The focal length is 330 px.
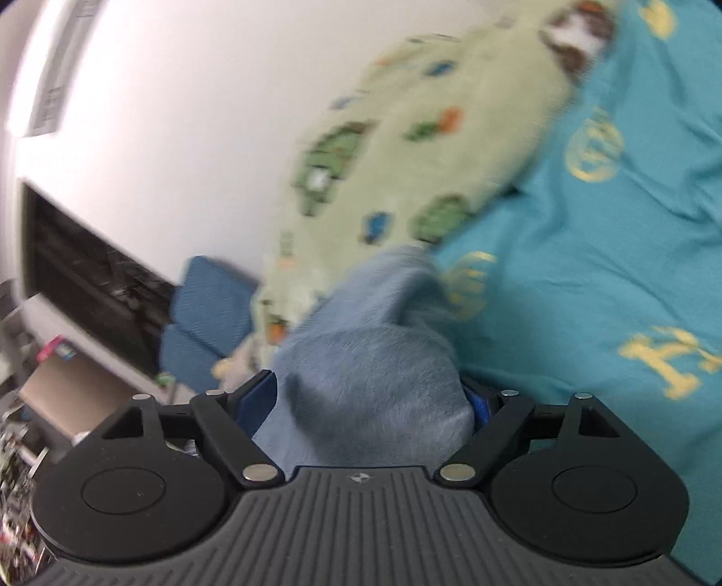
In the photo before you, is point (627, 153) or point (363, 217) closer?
point (627, 153)

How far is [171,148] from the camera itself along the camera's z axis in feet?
3.328

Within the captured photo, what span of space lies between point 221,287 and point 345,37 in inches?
38.23

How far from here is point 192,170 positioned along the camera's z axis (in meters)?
1.055

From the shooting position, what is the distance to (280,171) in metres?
1.045

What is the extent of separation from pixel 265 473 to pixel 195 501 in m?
0.015

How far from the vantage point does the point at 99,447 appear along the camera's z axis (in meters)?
0.051

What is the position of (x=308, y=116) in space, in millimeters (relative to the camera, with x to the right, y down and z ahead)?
(-168, -554, 955)

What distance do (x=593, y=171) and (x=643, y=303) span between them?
12.6 centimetres

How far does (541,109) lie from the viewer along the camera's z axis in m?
0.254

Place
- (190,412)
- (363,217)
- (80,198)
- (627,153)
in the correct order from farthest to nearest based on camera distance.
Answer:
(80,198) > (363,217) > (627,153) > (190,412)

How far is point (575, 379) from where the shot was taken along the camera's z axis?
141 millimetres

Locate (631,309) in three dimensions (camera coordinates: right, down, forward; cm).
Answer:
(14.1, 0.9, 13.5)

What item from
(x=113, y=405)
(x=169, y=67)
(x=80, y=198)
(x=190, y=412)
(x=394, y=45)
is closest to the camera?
(x=190, y=412)

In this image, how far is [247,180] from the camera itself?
106.7 centimetres

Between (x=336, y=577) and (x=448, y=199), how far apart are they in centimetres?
35.8

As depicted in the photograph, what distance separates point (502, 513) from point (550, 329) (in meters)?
0.162

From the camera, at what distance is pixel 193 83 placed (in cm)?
89.8

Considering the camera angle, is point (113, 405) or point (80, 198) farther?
point (113, 405)

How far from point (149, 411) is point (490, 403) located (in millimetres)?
99

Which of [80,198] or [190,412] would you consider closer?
[190,412]

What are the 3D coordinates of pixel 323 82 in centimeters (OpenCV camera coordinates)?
(-11.8, -65.1, 89.8)

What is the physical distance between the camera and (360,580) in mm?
33
